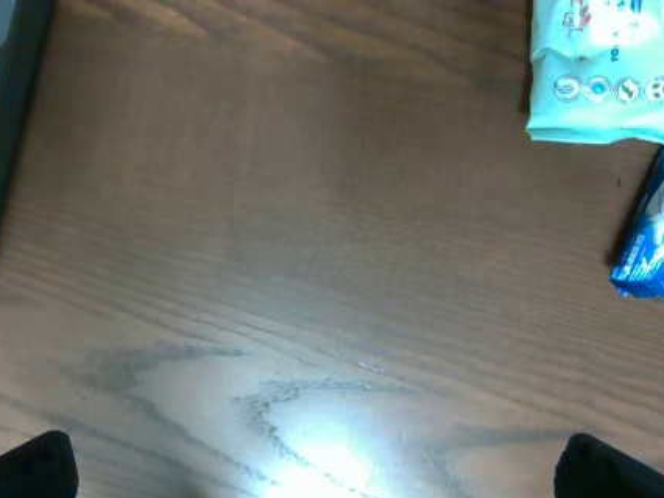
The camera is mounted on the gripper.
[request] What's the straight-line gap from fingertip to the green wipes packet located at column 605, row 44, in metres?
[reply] About 0.27 metres.
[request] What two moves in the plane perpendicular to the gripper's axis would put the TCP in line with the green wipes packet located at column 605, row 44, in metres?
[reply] Right: 0.15 metres, up: 0.07 metres.
